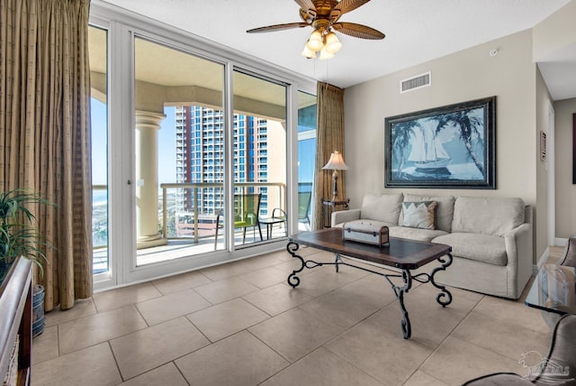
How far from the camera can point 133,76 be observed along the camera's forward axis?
114 inches

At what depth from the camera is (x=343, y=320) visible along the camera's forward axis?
2.11 metres

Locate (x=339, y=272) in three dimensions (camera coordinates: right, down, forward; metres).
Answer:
(0.60, 0.92, 3.20)

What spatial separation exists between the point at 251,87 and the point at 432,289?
3620 millimetres

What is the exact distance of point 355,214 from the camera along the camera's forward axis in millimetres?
4230

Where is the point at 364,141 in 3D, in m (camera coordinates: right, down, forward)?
(1.30, -0.88, 4.73)

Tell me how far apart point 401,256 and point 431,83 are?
295cm

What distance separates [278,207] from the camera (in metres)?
4.79

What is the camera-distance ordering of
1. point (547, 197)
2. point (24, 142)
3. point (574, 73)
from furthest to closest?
point (547, 197), point (574, 73), point (24, 142)

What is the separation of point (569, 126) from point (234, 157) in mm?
5158

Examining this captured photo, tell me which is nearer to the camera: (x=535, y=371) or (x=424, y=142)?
(x=535, y=371)

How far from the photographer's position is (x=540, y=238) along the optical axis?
3279mm

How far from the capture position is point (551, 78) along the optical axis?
3449mm

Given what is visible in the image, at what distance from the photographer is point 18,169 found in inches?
84.3

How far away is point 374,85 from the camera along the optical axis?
14.9ft

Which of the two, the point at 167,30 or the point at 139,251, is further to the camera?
the point at 139,251

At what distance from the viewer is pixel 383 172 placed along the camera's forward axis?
4.46 m

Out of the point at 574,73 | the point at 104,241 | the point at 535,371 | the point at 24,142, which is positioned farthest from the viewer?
the point at 574,73

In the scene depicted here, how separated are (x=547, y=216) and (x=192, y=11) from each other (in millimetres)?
5086

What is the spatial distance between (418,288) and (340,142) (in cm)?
290

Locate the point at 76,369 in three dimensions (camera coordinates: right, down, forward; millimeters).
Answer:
(-1202, 1002, 1579)

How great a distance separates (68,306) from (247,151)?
9.35ft

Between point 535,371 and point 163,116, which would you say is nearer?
point 535,371
